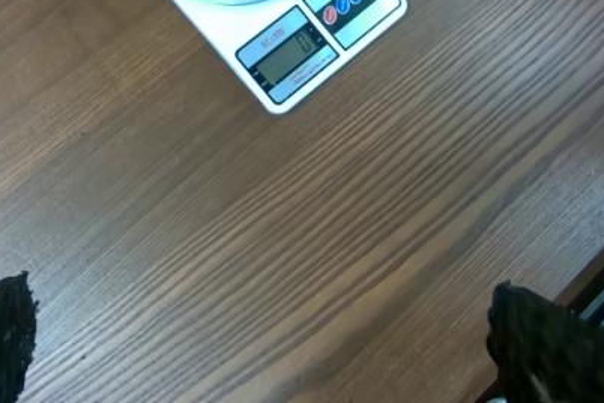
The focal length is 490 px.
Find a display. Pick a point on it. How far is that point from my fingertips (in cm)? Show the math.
Where the fingertips would meet: at (266, 306), depth: about 9.5 cm
Display: at (295, 50), depth: about 39.3 cm
Forward = object depth - fingertip depth = 39.3 - 9.5 = 29.8 cm
Right of the fingertips: about 2.0 cm
Down from the fingertips: about -10.1 cm
Straight-line distance = sqrt(forward^2 + right^2 + down^2) = sqrt(29.8^2 + 2.0^2 + (-10.1)^2) = 31.5 cm
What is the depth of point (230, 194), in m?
0.39
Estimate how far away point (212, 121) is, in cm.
39.9
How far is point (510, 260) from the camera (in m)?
0.39
